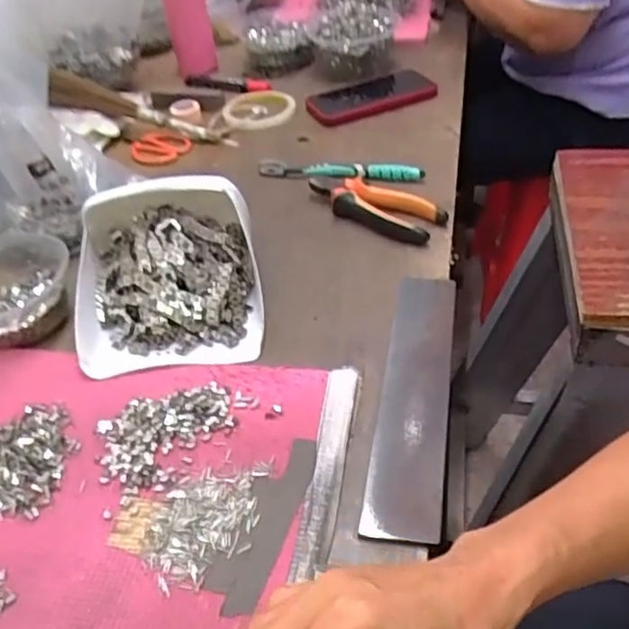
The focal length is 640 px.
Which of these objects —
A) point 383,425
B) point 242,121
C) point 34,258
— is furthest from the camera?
point 242,121

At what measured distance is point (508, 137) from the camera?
54.81 inches

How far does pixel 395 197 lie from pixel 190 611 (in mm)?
429

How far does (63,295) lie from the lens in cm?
56.5

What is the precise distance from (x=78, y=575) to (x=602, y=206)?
612 mm

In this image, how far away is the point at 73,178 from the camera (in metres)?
0.67

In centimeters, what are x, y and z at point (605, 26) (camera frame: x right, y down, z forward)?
(46.8, -46.4, 102.9)

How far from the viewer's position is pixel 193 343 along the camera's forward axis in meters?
0.52

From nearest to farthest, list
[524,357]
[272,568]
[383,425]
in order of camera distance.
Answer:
[272,568] → [383,425] → [524,357]

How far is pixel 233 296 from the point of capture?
54.3 centimetres

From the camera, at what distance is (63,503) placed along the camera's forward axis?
1.389 feet

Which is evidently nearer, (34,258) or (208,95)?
(34,258)

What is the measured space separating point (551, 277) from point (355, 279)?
40.2 centimetres

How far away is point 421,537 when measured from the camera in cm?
38.7

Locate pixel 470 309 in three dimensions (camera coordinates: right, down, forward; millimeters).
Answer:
(387, -12, 1583)

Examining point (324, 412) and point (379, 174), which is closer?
point (324, 412)

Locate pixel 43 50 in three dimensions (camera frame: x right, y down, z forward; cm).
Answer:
(-37.4, -36.4, 88.2)

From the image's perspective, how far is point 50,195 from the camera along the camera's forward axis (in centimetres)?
59.5

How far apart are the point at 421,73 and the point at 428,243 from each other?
392 mm

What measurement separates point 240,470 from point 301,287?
20.8 centimetres

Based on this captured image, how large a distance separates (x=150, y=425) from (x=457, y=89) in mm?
656

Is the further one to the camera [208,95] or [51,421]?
[208,95]

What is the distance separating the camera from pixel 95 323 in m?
0.54
